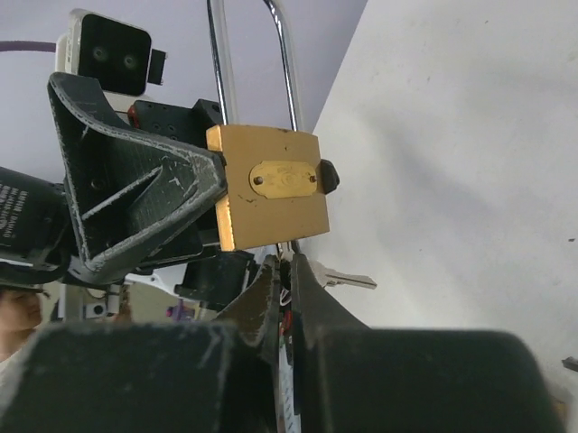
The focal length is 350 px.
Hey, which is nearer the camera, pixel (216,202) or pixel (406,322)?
pixel (216,202)
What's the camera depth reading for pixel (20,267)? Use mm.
231
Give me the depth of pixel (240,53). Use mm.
612
